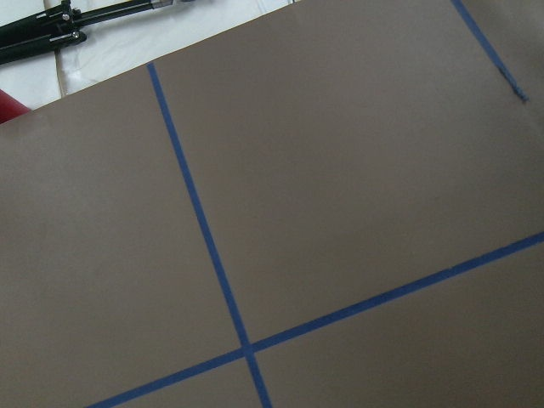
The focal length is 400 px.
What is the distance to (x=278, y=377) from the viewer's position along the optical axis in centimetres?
41.5

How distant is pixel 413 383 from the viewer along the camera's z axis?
1.301 ft

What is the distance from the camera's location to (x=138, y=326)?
1.464 feet

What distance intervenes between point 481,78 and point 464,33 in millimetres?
66

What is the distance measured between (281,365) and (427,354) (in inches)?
5.91

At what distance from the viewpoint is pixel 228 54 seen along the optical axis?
0.526m

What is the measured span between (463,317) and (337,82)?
30.5 centimetres

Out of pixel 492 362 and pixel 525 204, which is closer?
pixel 492 362

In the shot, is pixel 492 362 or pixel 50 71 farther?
pixel 50 71

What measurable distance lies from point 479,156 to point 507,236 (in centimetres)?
9.3

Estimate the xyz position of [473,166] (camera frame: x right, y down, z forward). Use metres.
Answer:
(0.226, -0.045, 0.445)

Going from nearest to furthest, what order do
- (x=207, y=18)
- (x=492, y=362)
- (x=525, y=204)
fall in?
(x=492, y=362) < (x=525, y=204) < (x=207, y=18)

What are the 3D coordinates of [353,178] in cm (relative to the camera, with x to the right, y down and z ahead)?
(9.4, -3.2, 45.9)

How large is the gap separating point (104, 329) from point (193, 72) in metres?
0.339

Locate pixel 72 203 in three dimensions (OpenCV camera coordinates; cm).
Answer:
(-25.2, -0.3, 49.8)

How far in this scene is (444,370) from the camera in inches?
15.58

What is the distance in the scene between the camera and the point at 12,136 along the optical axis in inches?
21.18

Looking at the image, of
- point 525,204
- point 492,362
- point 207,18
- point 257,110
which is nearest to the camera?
point 492,362

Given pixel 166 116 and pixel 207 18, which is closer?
pixel 166 116

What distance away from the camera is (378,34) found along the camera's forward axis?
50.4 cm

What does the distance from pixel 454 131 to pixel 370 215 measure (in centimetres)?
14.1

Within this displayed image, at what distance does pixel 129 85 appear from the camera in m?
0.535

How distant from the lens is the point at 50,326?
18.09 inches
